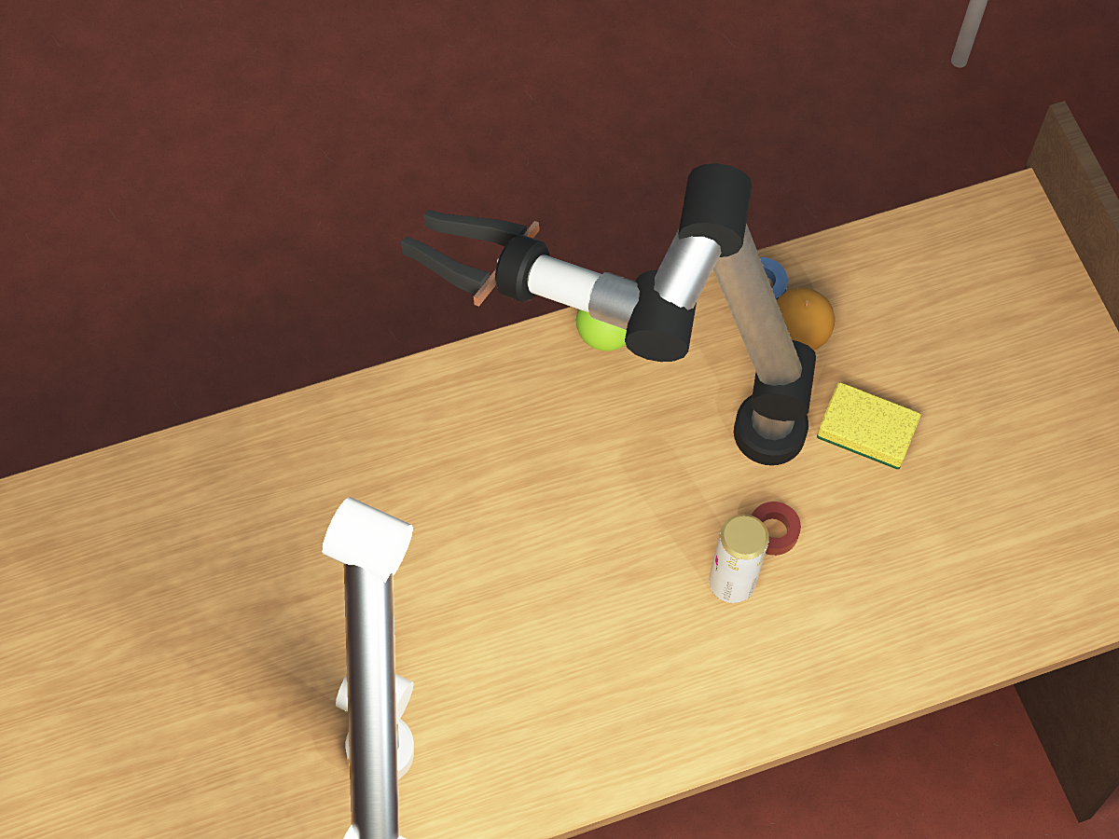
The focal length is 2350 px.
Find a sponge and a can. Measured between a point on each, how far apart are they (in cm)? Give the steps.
Sponge: at (868, 425), depth ≈ 270.6 cm
Can: at (739, 558), depth ≈ 251.6 cm
Offset across the image ≈ 21.7 cm
Depth offset = 270.6 − 251.6 = 19.0 cm
Total distance = √(offset across the image² + depth offset²) = √(21.7² + 19.0²) = 28.8 cm
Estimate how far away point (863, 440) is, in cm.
269.7
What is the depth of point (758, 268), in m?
2.389
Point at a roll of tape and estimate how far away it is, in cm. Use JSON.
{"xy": [784, 517], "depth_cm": 266.4}
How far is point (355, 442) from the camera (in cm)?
270.2
